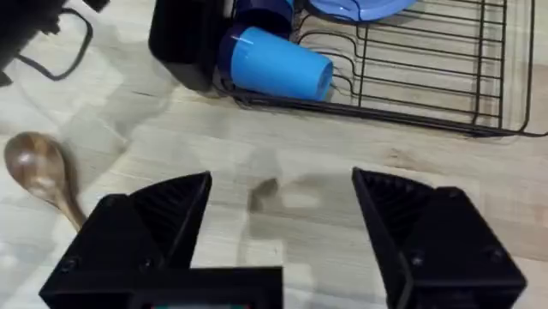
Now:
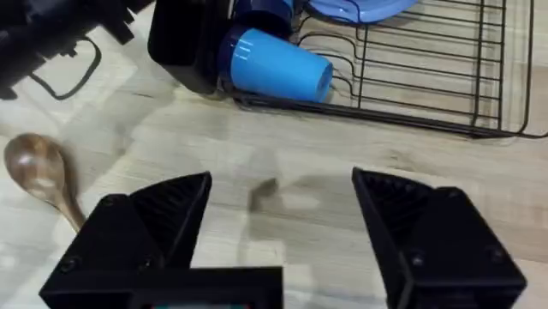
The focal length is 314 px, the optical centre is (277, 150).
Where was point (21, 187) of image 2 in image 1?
[22, 186]
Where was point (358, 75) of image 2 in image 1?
[358, 74]
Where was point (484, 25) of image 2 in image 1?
[485, 23]
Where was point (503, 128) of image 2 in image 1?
[503, 126]
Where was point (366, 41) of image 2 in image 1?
[367, 39]
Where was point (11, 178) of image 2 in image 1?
[11, 177]
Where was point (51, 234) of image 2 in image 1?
[52, 233]
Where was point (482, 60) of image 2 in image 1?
[483, 58]
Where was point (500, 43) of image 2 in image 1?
[501, 41]
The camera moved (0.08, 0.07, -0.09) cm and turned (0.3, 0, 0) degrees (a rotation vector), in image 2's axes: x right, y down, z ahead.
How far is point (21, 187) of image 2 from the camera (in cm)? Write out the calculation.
Same point in image 1: (22, 186)
Lens distortion: small
With the camera's turn undone = (22, 186) rotated by (-0.3, 0, 0) degrees = (22, 188)
Disparity in x = 22 − 21 = 1 px, too small to triangulate
Estimated depth ≈ 41.5 cm
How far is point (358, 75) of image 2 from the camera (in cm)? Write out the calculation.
Same point in image 1: (358, 74)
Lens distortion: small
With the camera's turn undone = (358, 74) rotated by (-0.3, 0, 0) degrees = (358, 76)
Disparity in y = 76 − 75 = 1 px, too small to triangulate
Estimated depth ≈ 44.9 cm
